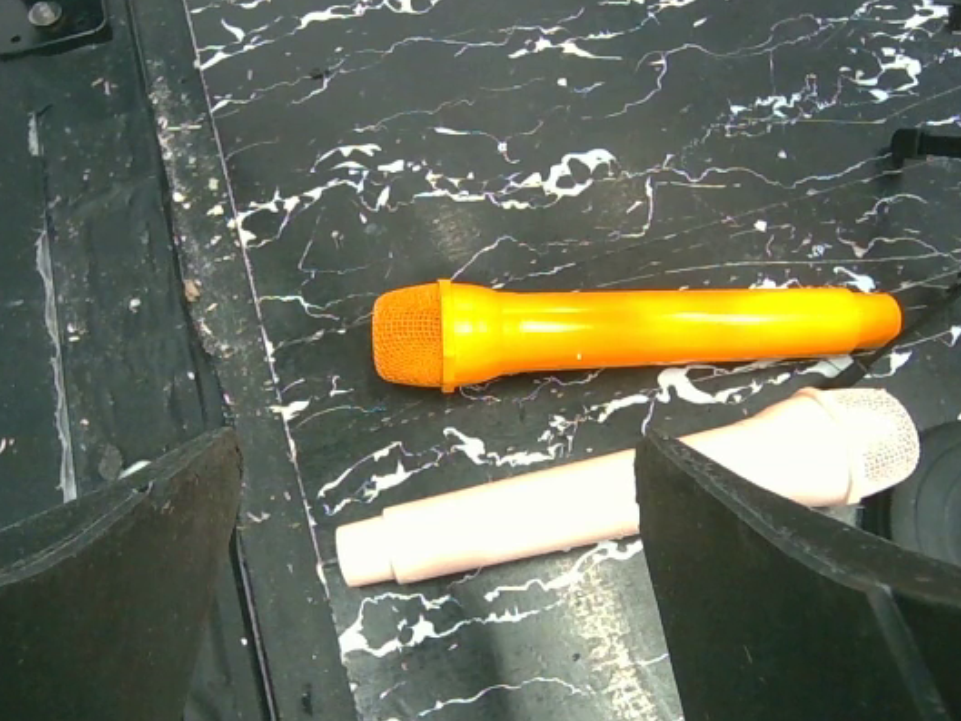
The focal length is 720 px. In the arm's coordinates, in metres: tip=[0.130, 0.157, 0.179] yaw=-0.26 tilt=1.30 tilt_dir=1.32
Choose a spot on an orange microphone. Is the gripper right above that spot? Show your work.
Orange microphone: pixel (442, 333)
Where the gripper would land: (449, 559)
Error right in the picture ≈ -0.002 m
Error up in the picture ≈ 0.086 m
Picture right, in the arm's axes = (cos(yaw), sin(yaw)) = (cos(-0.26), sin(-0.26)) = (0.966, -0.257)
Picture up, in the arm's axes = (-sin(yaw), cos(yaw)) = (0.257, 0.966)
Move = error right × picture right + error up × picture up = -0.002 × (0.966, -0.257) + 0.086 × (0.257, 0.966) = (0.020, 0.084) m
Target = tip + move = (0.130, 0.157) + (0.020, 0.084) = (0.150, 0.241) m
Distance to move = √(0.020² + 0.084²) = 0.086 m
Lined up (within 0.02 m)? 0.086 ≥ 0.02, so no
